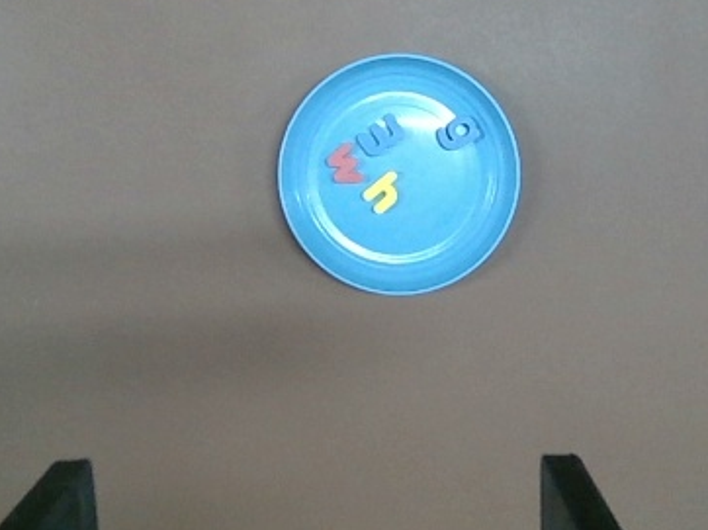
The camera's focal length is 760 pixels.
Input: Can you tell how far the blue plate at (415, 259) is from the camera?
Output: ~638 mm
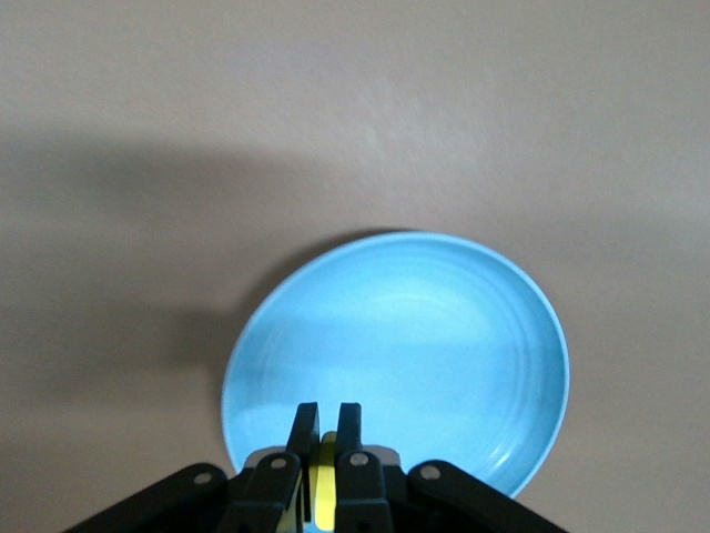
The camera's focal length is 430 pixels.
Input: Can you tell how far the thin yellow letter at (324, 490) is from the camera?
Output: ~142 mm
